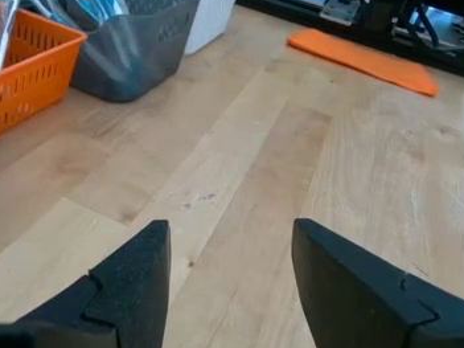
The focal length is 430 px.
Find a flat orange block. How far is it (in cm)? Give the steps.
Position in the image: (364, 57)
Edge pixels: (293, 34), (436, 85)
Span in the image = sqrt((436 - 293)^2 + (85 - 34)^2) = 152 px
Real span: about 20.2 cm
Depth = focal length * real span / span in the image = 430 * 20.2 / 152 = 57.1 cm
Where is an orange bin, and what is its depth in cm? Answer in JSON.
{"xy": [33, 73], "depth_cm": 30.5}
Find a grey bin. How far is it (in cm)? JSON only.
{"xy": [156, 20], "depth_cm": 34.8}
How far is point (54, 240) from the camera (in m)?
0.242
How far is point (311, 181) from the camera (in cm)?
33.6
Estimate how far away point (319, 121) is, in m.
0.422
